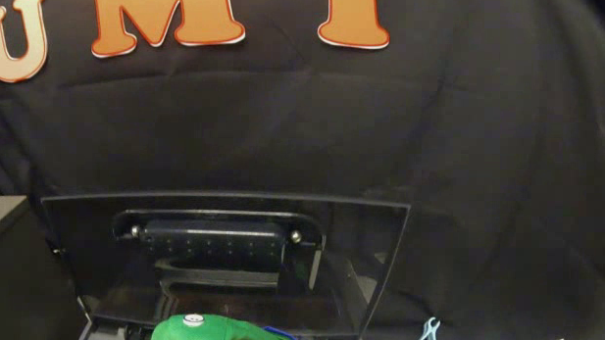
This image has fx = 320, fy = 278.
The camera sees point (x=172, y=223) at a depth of 0.280 m.
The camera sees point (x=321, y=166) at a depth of 0.819 m.
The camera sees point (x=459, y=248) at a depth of 0.930 m.
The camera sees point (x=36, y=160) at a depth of 0.723 m.
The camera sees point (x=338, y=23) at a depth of 0.663 m.
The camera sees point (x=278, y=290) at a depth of 0.334 m.
